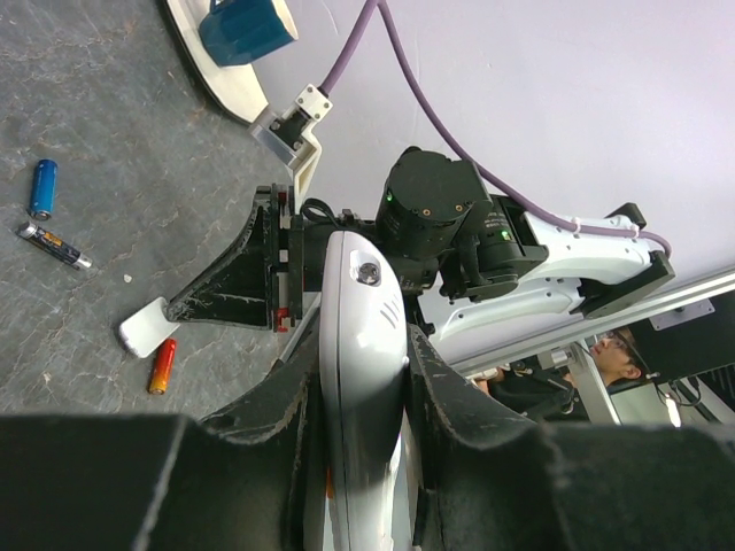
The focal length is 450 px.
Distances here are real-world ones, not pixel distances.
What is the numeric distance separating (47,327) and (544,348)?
800 mm

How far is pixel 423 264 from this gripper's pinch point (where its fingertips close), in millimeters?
196

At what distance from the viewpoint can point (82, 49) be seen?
37.1cm

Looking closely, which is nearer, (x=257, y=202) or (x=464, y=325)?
(x=257, y=202)

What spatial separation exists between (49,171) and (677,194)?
85.5cm

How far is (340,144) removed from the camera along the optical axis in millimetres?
768

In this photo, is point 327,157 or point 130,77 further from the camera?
point 327,157

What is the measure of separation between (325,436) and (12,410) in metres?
0.21

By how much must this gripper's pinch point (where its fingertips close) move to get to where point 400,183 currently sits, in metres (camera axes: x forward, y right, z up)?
(0.130, 0.018, 0.077)

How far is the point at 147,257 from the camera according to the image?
0.35 meters

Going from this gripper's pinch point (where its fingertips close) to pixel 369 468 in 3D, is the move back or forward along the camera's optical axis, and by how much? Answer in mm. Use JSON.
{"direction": "back", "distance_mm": 49}

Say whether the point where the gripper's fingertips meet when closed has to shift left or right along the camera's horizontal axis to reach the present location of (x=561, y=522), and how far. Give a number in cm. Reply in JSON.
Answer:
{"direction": "right", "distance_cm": 1.7}

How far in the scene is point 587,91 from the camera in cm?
70.7

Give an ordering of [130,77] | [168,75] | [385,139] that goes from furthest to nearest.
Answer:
[385,139] > [168,75] > [130,77]

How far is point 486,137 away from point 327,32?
1.005ft

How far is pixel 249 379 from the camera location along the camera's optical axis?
16.77 inches

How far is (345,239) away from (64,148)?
307 mm

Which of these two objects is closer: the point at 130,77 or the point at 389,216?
the point at 389,216

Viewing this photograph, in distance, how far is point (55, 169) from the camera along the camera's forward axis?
291 millimetres

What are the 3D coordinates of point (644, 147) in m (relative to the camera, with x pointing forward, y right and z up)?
(0.727, 0.440, 0.211)

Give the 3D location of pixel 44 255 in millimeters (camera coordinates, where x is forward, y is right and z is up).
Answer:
(269, -200, 13)

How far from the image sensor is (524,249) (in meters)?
0.36

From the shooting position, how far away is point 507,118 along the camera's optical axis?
73.4cm

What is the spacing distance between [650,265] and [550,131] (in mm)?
349

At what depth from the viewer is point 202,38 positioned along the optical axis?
0.59 m

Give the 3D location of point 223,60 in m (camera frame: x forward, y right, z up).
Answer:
(0.609, -0.206, 0.295)

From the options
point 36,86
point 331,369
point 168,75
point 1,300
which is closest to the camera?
point 331,369
